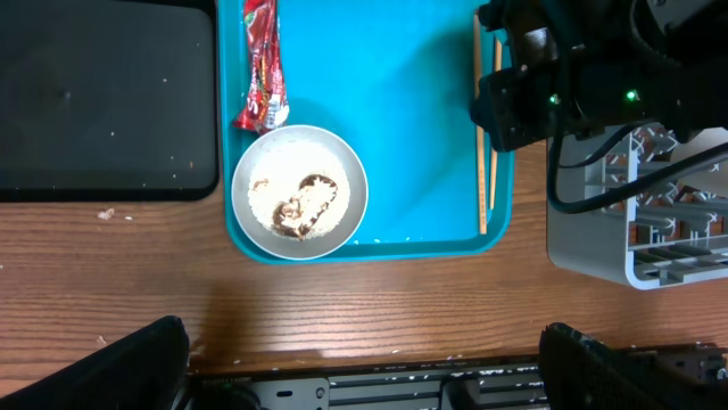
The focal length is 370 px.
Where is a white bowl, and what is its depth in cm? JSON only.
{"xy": [287, 248], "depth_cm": 35.2}
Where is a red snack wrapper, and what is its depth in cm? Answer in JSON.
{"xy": [264, 114], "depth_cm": 33.7}
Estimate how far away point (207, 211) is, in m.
0.355
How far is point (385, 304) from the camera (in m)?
0.406
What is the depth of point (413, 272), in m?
0.410
